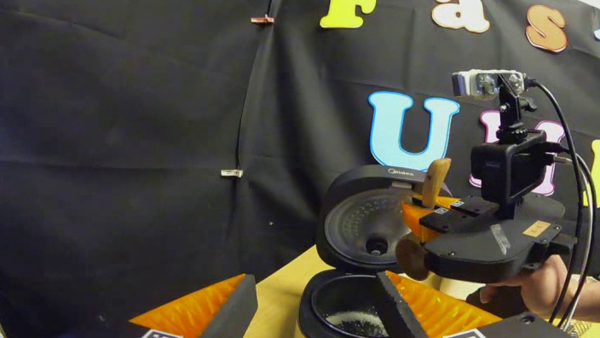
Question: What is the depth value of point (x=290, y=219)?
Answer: 113.7 centimeters

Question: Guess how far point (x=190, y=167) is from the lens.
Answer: 91.9 centimeters

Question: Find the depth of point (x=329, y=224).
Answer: 46.5 centimeters

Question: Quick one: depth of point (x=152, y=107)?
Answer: 73.4 centimeters

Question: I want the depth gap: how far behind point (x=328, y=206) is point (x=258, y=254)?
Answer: 72.2 centimeters

